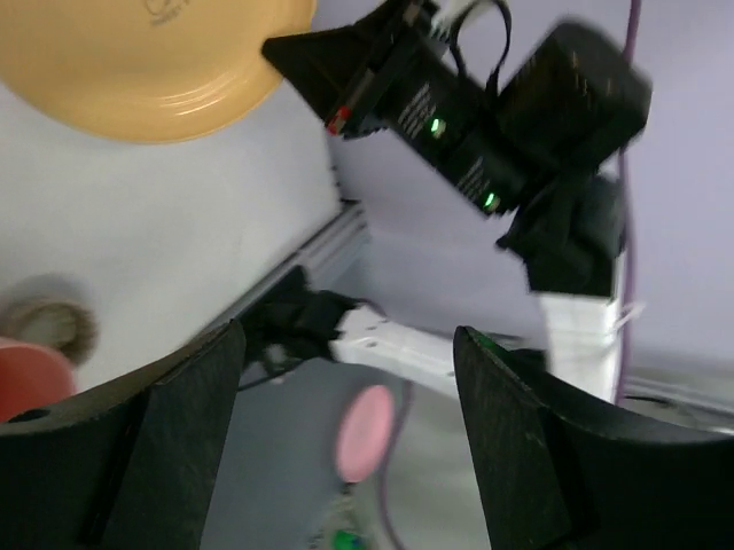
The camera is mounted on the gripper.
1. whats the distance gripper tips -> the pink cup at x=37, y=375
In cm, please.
Distance from the claw tips to the pink cup at x=37, y=375 is estimated at 30 cm.
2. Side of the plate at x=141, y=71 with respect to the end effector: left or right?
With the gripper as reference, the plate at x=141, y=71 sits to the left.
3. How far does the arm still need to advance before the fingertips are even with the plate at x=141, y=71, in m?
Looking down the gripper's axis, the fingertips are behind the plate at x=141, y=71 by 0.21 m.
